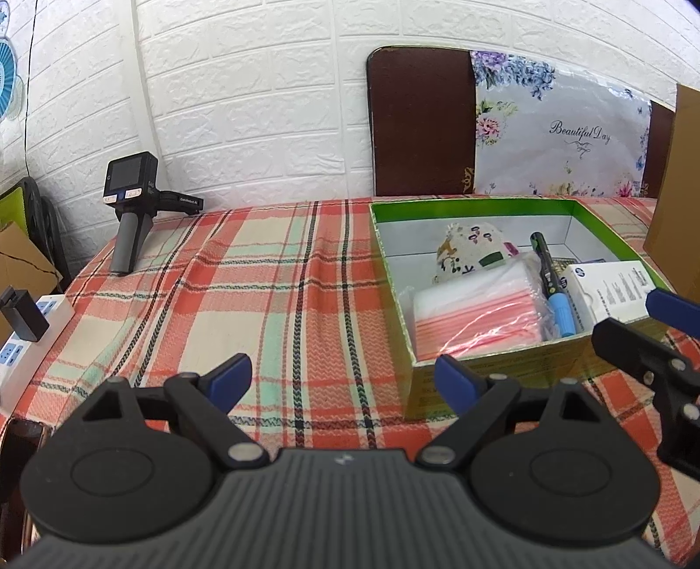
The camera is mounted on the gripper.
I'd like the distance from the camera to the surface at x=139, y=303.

34.2cm

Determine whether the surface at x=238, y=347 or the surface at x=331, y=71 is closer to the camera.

The surface at x=238, y=347

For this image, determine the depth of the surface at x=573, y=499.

3.8cm

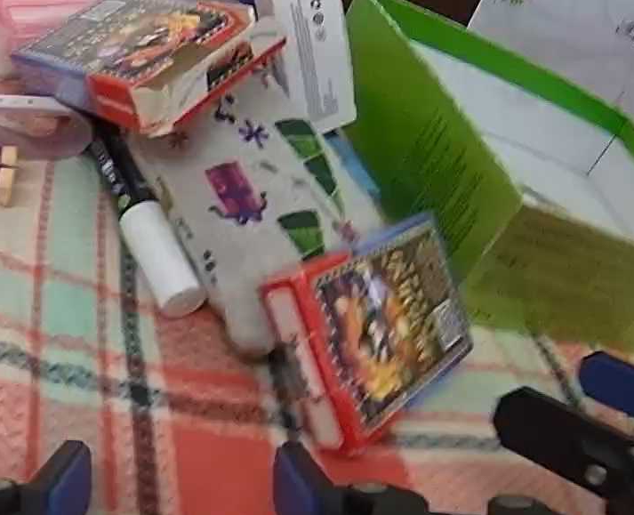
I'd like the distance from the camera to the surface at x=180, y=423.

18.9cm

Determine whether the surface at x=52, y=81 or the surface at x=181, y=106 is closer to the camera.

The surface at x=181, y=106

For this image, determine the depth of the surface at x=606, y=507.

15.7cm

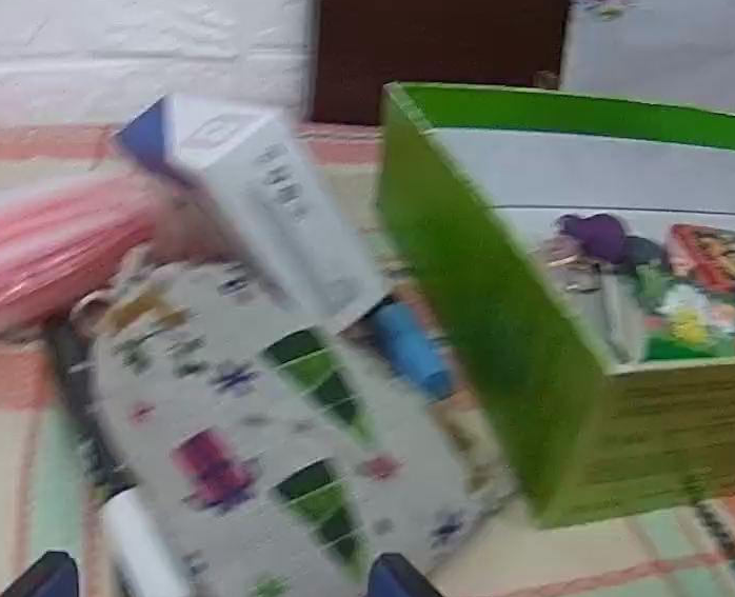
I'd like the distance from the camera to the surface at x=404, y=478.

22.1cm

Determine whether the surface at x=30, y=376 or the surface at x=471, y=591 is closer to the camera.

The surface at x=471, y=591

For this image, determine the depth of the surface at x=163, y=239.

30.4cm

